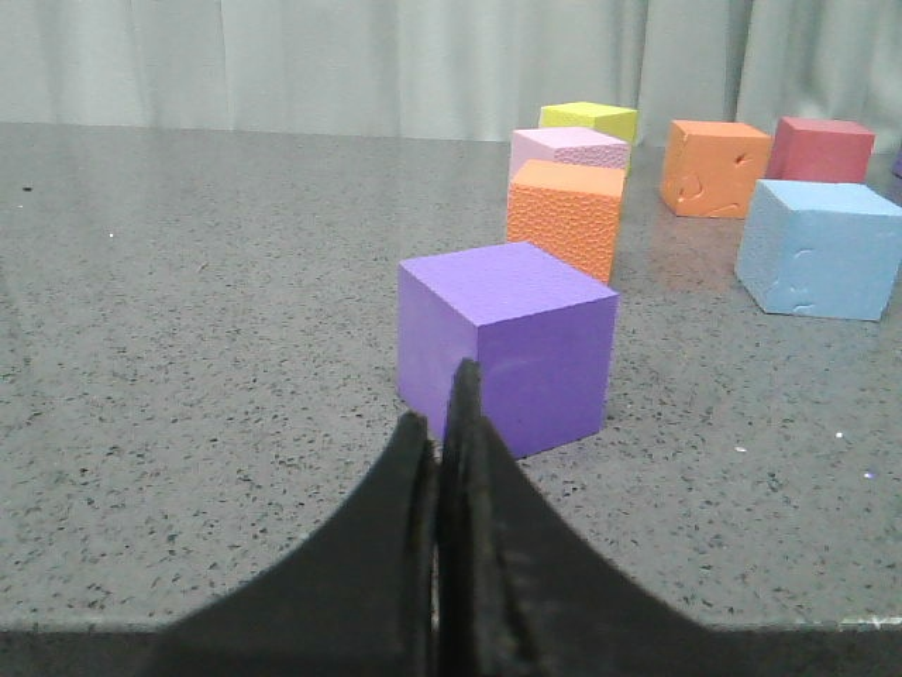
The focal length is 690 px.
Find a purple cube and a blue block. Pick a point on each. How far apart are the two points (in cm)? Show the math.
Purple cube: at (506, 344), depth ≈ 22.8 cm
Blue block: at (819, 247), depth ≈ 35.9 cm
Gap in the image plane ≈ 17.6 cm
Depth gap = 35.9 - 22.8 = 13.1 cm
Total distance = sqrt(gap in the image plane^2 + depth gap^2) = sqrt(17.6^2 + 13.1^2) = 21.9 cm
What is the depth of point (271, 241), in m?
0.45
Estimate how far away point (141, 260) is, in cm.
41.2
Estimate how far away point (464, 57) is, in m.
0.72
